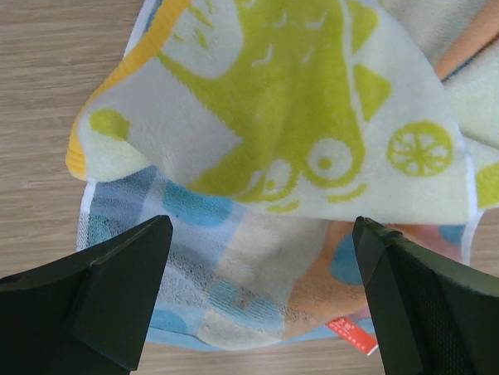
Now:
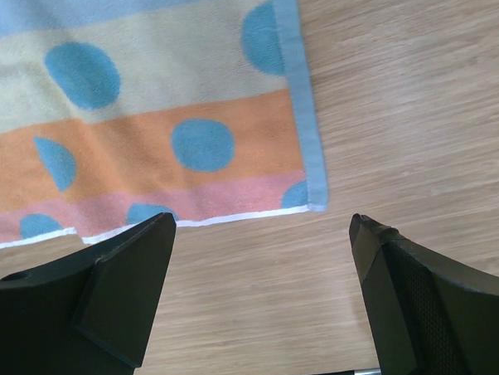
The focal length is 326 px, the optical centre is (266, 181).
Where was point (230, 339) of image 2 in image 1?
out of view
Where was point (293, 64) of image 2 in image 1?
hidden
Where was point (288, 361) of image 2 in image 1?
out of view
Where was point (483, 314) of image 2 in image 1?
on the gripper
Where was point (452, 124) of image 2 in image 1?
hidden
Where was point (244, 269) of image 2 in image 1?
out of view
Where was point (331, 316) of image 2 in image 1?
out of view
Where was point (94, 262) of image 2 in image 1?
on the gripper
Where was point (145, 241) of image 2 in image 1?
on the gripper
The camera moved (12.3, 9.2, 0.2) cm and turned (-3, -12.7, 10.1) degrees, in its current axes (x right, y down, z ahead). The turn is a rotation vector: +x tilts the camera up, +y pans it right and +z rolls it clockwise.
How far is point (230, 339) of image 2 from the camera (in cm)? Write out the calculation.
Same point in image 1: out of view, so can't triangulate
Depth by eye ≈ 33.2 cm
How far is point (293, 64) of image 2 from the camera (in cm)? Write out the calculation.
Same point in image 1: hidden, so can't triangulate
Depth by eye ≈ 20.6 cm
